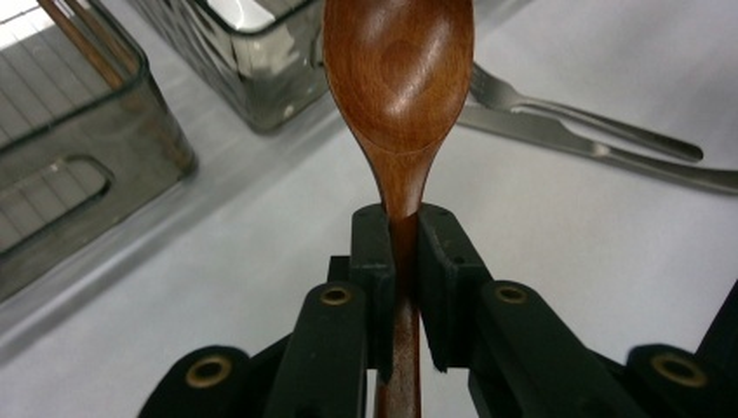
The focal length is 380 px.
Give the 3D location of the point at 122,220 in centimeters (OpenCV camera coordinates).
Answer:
(-11.6, 0.5, 17.6)

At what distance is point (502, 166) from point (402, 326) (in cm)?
16.2

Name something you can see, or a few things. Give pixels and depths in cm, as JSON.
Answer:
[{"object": "spoon", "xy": [401, 96], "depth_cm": 8.7}]

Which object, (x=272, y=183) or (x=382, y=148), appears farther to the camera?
(x=272, y=183)

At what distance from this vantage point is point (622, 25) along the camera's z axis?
279 mm

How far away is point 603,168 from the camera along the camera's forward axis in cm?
23.5

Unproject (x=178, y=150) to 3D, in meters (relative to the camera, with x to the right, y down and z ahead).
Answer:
(-0.084, -0.026, 0.167)

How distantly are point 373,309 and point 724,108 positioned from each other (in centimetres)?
33.3

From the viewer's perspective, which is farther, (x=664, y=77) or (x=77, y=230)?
(x=664, y=77)

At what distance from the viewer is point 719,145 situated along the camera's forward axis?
258 millimetres

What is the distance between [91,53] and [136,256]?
0.375ft

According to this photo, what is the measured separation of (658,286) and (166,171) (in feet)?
0.891

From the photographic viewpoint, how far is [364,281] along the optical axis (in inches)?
2.90

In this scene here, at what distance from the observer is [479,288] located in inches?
2.79

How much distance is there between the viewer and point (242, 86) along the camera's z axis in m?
0.165

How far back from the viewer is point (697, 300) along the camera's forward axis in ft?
0.715

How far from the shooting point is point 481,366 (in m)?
0.070

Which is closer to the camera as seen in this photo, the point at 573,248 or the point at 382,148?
the point at 382,148
